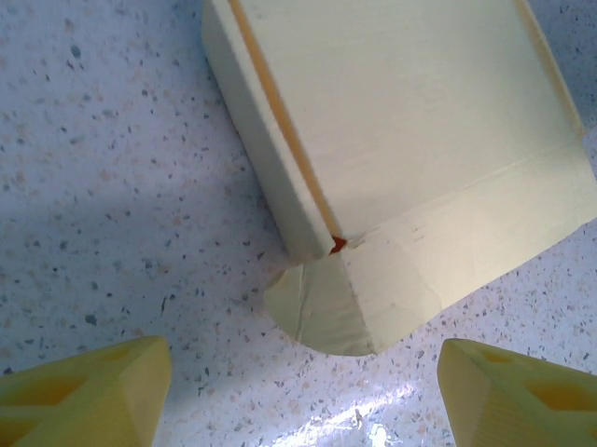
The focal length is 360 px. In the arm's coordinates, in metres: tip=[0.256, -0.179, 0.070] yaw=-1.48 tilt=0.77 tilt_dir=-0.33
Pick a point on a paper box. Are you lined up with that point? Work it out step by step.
Paper box: at (401, 150)
Going straight down, the gripper lands at: (251, 336)
Gap right in the picture ≈ 0.043 m
Gap up in the picture ≈ 0.068 m
Picture right, in the arm's axes = (cos(yaw), sin(yaw)) = (cos(-1.48), sin(-1.48)) = (0.091, -0.996)
Picture up, in the arm's axes = (-sin(yaw), cos(yaw)) = (0.996, 0.091)
Move = gap right × picture right + gap up × picture up = 0.043 × (0.091, -0.996) + 0.068 × (0.996, 0.091) = (0.072, -0.037) m
Goal = tip + move = (0.256, -0.179) + (0.072, -0.037) = (0.328, -0.216) m
Length of the move = √(0.072² + (-0.037)²) = 0.081 m
Lined up (within 0.02 m)? 0.081 ≥ 0.02, so no
